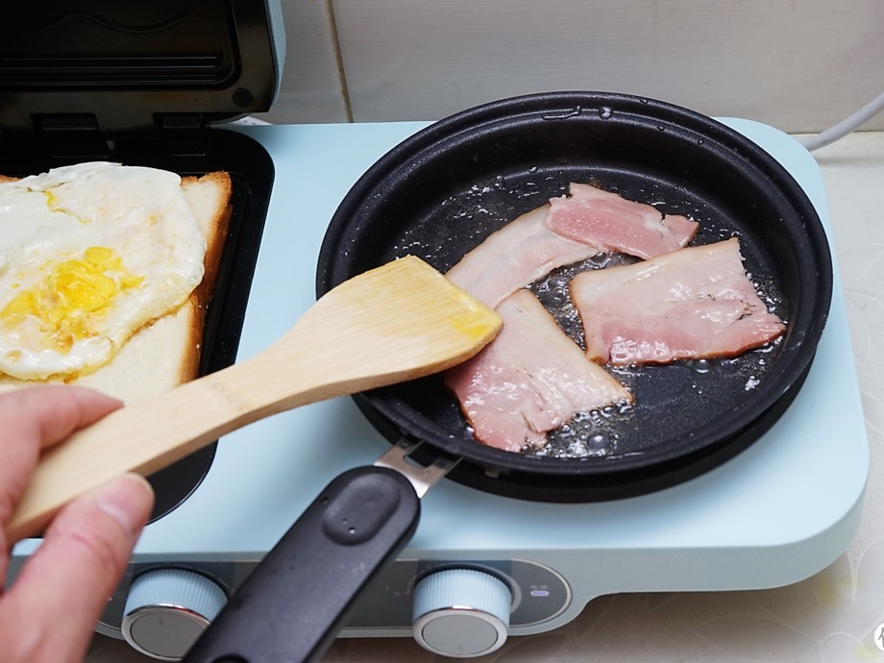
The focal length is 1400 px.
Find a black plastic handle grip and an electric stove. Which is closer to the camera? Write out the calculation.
Black plastic handle grip: at (314, 572), depth ~ 49.6 cm
Electric stove: at (469, 524), depth ~ 54.8 cm
Comparison: 49.6 < 54.8
Closer to the camera: black plastic handle grip
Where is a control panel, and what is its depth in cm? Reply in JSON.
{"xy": [383, 605], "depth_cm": 56.9}
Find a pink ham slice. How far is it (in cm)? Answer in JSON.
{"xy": [674, 308], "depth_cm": 61.7}
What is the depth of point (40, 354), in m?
0.589
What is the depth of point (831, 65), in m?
0.745
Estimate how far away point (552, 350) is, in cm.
59.9
